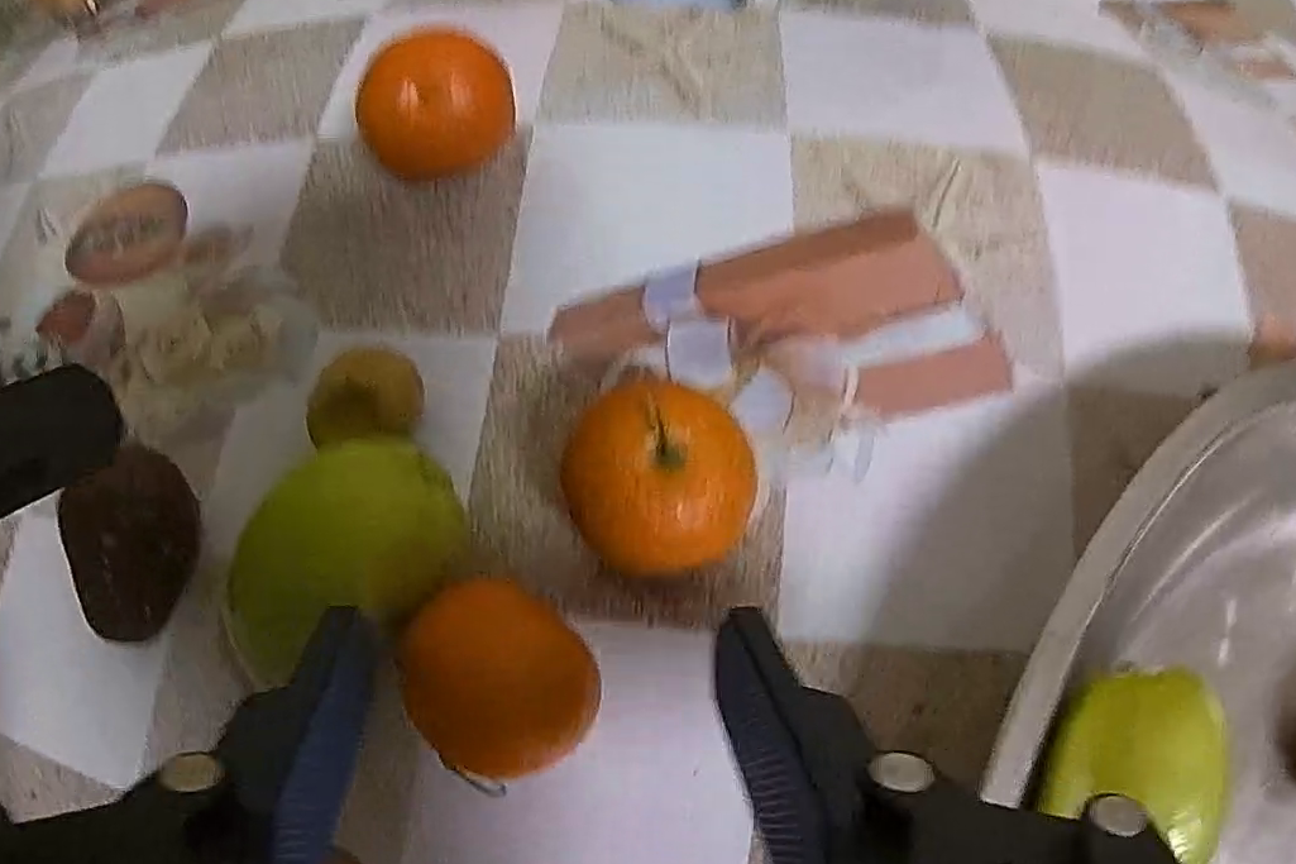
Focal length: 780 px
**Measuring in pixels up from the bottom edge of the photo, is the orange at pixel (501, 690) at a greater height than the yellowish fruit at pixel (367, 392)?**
no

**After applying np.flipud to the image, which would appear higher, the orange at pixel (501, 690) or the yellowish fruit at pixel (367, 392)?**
the orange

